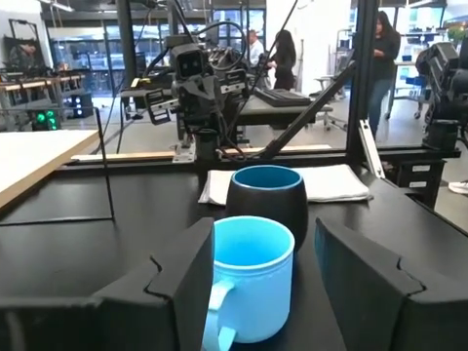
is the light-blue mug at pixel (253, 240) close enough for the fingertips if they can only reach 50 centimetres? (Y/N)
Y.
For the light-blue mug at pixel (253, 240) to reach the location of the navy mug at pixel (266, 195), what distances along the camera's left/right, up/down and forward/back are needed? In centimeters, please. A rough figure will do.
right by 2, up by 4, forward by 3
